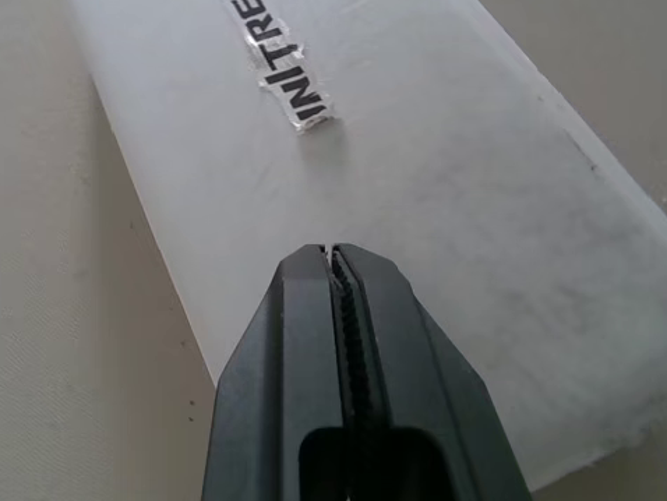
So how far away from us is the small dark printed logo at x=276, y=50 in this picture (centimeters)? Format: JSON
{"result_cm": 11.1}
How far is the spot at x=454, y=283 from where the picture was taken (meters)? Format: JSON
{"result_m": 0.092}
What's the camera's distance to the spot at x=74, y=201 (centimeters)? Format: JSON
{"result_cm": 16.0}
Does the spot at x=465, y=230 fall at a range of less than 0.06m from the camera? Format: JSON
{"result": false}
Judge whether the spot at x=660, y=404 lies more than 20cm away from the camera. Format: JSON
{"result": false}
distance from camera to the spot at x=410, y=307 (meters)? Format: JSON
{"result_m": 0.075}
